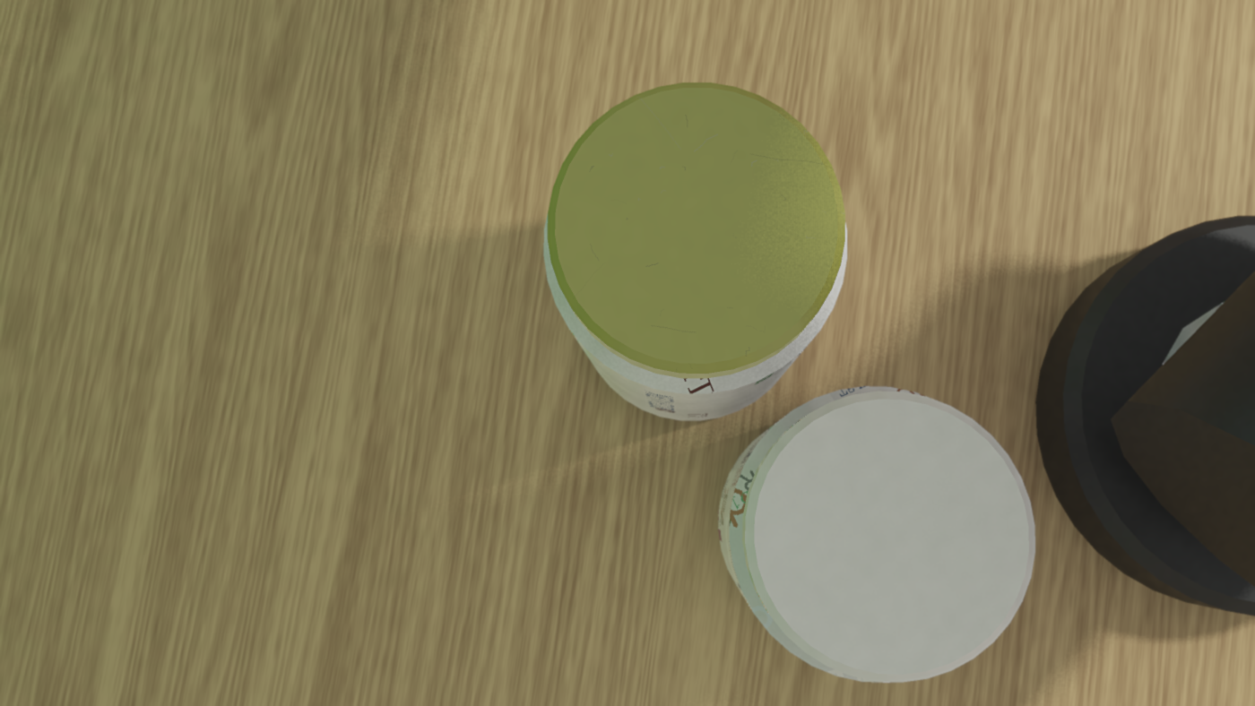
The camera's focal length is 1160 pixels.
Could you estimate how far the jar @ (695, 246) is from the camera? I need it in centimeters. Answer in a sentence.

The depth is 25.9 cm.

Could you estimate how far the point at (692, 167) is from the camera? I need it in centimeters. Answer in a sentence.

The depth is 26.1 cm.

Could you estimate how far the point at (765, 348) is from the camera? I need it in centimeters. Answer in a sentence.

The depth is 25.6 cm.

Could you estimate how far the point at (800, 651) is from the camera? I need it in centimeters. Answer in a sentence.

The depth is 27.9 cm.

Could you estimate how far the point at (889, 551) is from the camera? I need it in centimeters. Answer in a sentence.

The depth is 26.3 cm.

